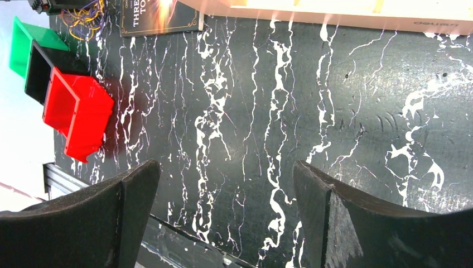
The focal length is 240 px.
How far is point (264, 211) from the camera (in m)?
0.350
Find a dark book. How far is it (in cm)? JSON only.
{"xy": [151, 17], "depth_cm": 42.8}
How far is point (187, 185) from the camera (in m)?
0.429
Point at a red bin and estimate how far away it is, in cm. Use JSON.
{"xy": [79, 103], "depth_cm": 45.7}
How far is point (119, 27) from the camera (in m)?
0.497
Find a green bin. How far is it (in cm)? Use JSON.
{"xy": [28, 33], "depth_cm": 55.8}
